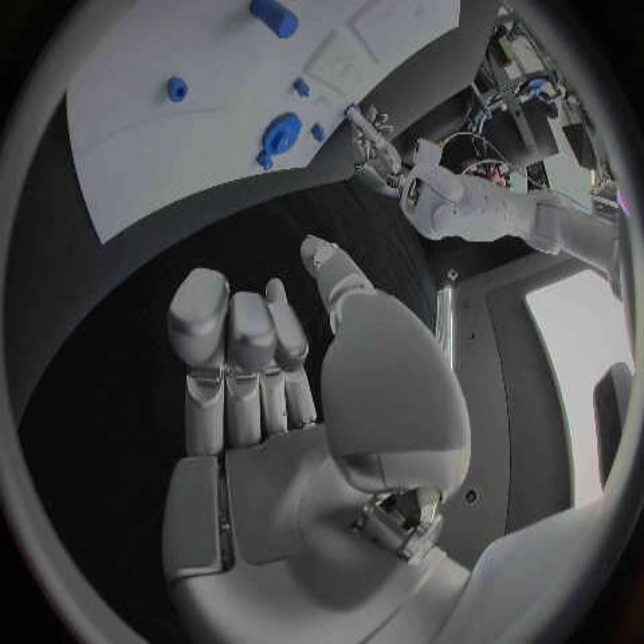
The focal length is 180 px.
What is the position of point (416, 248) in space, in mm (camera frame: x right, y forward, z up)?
(1433, 2304, 833)

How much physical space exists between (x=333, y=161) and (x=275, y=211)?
40.3cm

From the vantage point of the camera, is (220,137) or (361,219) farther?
(361,219)

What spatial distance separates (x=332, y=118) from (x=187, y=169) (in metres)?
0.244

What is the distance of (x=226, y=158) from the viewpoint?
179 millimetres

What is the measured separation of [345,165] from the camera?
532 mm

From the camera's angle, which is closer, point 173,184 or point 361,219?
point 173,184

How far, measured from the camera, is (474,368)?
1473 millimetres

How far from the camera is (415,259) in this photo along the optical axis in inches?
84.88

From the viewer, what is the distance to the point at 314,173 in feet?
1.443

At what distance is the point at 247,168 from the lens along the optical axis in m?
0.228

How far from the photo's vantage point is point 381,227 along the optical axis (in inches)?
61.75

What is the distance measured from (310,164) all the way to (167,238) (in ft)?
1.094

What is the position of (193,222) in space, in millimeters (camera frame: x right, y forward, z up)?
(-203, 241, 131)

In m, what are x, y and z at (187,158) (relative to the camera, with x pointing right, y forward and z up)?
(-0.138, 0.133, 0.138)

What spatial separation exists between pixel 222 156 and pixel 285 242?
2.062 ft

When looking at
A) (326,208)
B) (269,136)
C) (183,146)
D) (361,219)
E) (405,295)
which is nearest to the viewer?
(183,146)

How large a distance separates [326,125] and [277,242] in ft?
1.771

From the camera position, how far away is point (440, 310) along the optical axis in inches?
93.79

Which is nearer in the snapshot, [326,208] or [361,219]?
[326,208]

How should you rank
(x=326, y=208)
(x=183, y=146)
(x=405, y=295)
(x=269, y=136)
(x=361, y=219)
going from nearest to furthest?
(x=183, y=146) → (x=269, y=136) → (x=326, y=208) → (x=361, y=219) → (x=405, y=295)

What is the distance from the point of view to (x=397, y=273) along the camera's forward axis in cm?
165.1

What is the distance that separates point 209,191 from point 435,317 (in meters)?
2.960
